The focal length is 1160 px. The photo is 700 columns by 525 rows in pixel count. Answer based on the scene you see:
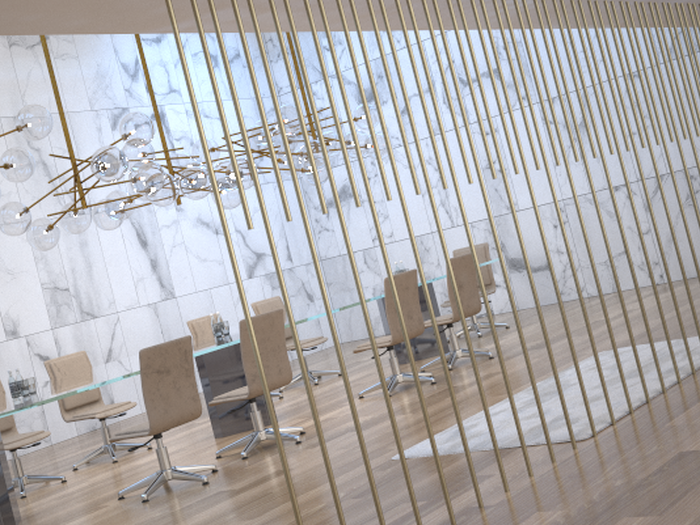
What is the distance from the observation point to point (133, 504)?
773 centimetres

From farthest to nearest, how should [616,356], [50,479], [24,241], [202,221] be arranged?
1. [202,221]
2. [24,241]
3. [50,479]
4. [616,356]

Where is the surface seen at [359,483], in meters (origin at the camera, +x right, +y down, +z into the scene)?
(0.05, 1.25, 6.61)

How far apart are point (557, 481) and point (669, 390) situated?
1862mm

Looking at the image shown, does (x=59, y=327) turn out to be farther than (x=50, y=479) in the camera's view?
Yes

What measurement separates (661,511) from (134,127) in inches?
220

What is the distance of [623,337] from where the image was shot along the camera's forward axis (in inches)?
398

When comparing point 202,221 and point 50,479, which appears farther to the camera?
point 202,221

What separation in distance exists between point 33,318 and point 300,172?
3.48m

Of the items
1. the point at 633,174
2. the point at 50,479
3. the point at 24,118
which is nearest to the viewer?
the point at 24,118

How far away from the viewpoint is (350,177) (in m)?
5.11

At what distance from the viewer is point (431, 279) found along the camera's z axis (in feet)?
36.4

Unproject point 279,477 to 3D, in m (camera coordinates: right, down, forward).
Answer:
(-0.45, 1.37, 7.42)

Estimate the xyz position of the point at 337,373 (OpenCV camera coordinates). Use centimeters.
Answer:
(-14, 120, 1264)

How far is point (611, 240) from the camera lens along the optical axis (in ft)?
46.9

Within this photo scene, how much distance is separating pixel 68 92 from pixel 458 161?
5.11 m

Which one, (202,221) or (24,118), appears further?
(202,221)

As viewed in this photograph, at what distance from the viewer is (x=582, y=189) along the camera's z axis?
14.4 meters

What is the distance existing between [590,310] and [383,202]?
4168mm

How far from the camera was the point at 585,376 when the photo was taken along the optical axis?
834 cm

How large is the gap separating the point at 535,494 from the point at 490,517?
0.33 metres

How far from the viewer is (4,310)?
12.7m

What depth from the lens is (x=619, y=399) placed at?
23.3 ft
